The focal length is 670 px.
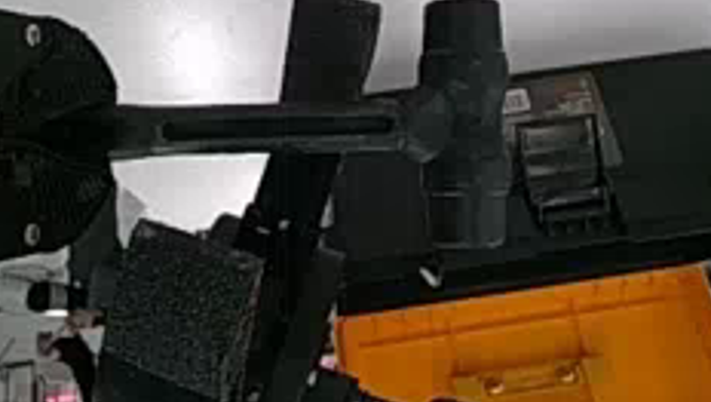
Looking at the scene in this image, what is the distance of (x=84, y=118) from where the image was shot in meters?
0.168

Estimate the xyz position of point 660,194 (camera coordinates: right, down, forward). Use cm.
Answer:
(21.7, -0.5, 48.6)

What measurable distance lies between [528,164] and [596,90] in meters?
0.093

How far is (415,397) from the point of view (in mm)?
655

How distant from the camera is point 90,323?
215.1 centimetres

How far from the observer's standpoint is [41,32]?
14.9 centimetres

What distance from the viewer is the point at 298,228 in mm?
251

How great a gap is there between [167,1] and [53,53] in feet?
0.749

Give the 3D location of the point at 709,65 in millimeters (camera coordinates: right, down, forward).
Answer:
(279, -107, 528)

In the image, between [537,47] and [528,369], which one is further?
[528,369]

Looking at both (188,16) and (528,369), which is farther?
(528,369)

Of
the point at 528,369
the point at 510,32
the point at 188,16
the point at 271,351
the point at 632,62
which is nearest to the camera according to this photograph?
the point at 271,351

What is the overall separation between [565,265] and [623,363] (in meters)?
0.114

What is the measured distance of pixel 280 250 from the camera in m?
0.250

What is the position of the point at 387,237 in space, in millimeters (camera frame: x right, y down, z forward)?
(22, 25, 476)

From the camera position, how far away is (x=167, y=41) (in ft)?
1.321

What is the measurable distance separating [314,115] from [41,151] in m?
0.071

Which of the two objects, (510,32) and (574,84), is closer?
(510,32)

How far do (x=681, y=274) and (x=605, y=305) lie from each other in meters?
0.082

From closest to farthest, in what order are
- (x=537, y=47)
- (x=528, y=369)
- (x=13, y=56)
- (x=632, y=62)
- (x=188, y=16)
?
(x=13, y=56) → (x=188, y=16) → (x=537, y=47) → (x=632, y=62) → (x=528, y=369)

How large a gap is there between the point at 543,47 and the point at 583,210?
0.403ft

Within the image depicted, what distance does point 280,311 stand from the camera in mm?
245

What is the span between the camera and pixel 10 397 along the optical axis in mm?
7147
